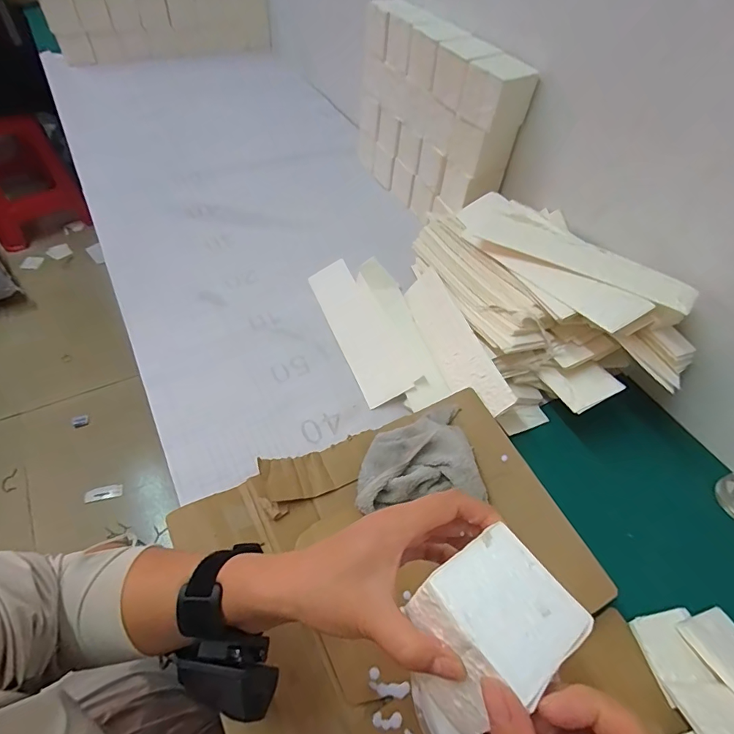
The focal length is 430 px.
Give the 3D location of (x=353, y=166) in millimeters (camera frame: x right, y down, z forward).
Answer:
(-28, -410, 881)

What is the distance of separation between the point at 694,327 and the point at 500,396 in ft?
0.94

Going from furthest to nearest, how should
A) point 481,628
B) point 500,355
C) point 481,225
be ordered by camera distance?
point 481,225 > point 500,355 > point 481,628

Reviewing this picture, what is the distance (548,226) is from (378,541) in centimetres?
48.6

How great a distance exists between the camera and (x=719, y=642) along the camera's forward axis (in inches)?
15.76

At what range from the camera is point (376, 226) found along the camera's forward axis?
0.85 m

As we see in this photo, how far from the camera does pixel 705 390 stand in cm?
56.2

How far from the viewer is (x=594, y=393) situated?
1.639 ft

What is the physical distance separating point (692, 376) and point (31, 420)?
1580 mm

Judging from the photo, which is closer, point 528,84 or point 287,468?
point 287,468

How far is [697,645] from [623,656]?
67mm

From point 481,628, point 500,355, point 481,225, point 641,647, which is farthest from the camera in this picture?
point 481,225

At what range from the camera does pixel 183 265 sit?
0.67 meters

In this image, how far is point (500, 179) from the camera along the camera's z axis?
69.3 centimetres

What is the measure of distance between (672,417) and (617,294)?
22.9 centimetres

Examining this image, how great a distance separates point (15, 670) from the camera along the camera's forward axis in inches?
10.15

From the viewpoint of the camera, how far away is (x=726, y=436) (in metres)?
0.55

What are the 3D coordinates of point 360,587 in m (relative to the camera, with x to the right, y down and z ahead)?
(-0.004, 0.124, 0.243)

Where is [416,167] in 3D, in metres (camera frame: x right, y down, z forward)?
(0.088, -0.358, 0.773)

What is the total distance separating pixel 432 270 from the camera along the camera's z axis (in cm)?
64.4

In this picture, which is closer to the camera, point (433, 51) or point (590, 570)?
point (590, 570)

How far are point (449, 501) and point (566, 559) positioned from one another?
0.25 m

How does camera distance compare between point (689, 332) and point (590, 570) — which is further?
point (689, 332)
